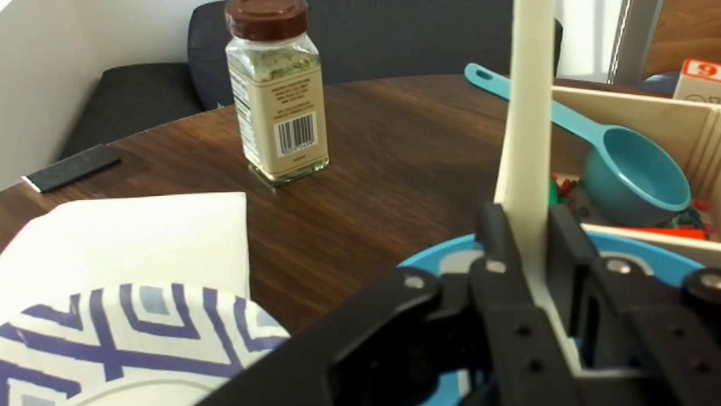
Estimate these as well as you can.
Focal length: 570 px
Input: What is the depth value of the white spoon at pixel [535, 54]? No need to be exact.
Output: 0.15 m
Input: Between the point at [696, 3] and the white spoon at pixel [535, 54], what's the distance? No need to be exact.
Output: 1.81 m
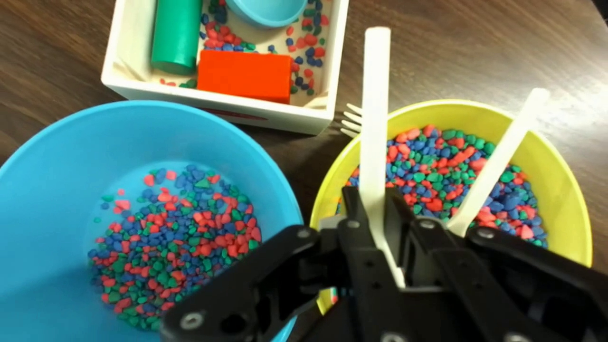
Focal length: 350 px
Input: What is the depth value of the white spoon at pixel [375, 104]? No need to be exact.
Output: 0.15 m
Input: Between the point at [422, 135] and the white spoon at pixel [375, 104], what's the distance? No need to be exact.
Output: 0.09 m
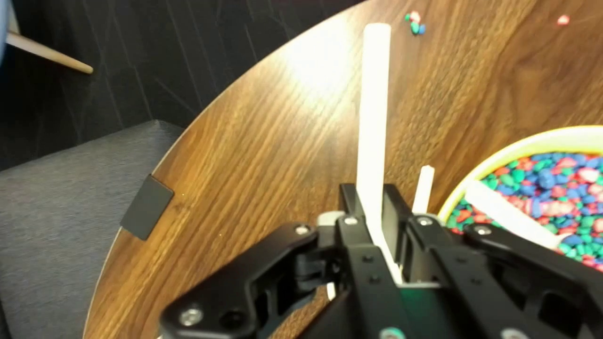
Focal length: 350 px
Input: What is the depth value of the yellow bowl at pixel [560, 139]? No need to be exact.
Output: 0.19 m
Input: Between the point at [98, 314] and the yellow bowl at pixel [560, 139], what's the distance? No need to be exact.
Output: 0.37 m
